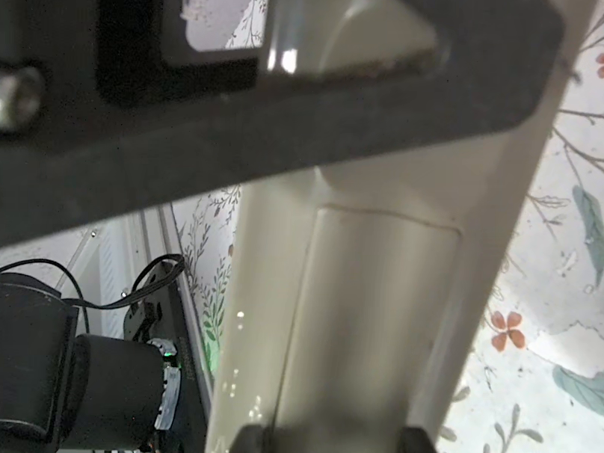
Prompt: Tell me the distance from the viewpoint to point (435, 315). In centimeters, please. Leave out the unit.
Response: 8.7

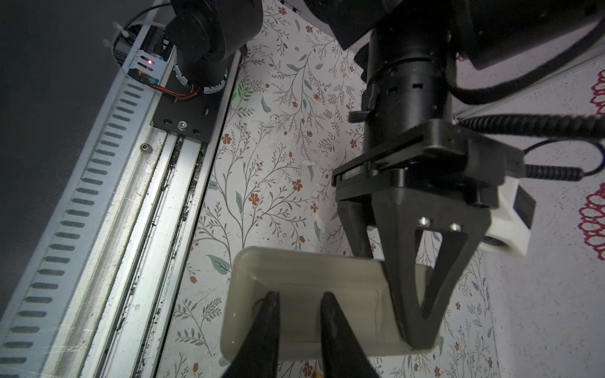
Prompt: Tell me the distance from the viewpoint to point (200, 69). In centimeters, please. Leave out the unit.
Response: 27.0

